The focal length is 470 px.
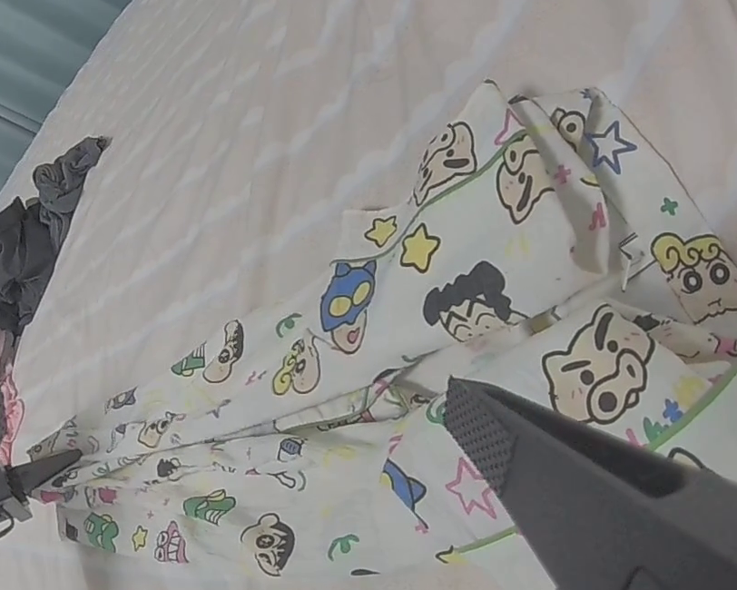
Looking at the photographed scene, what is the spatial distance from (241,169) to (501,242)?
0.953ft

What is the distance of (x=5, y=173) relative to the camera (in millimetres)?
1520

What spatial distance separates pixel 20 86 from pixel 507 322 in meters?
1.803

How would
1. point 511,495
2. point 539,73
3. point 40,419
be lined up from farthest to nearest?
point 40,419 > point 539,73 > point 511,495

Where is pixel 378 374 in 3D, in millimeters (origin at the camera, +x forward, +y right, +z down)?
(266, 6, 43)

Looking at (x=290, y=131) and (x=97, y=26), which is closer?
(x=290, y=131)

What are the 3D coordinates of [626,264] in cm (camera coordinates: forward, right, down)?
(21.9, 12.0, -0.9)

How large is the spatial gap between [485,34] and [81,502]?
1.722 feet

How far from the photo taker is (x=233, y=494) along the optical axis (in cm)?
31.8

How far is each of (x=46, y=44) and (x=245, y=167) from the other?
4.571ft

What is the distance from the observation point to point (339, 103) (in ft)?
1.130

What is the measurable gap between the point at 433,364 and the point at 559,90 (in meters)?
0.157

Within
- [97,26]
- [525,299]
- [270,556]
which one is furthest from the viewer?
[97,26]

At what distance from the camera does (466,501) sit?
0.212 meters

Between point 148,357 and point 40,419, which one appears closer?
point 148,357

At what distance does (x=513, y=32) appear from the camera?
248mm

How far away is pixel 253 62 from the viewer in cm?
45.8

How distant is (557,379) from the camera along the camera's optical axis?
19.6 cm

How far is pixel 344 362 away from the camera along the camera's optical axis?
0.274 metres

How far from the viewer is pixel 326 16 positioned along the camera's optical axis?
0.363 m

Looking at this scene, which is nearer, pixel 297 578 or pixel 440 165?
pixel 440 165

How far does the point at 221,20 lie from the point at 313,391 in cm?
53.3

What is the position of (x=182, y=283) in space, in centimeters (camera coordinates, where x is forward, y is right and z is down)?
(44.3, -18.0, -0.6)
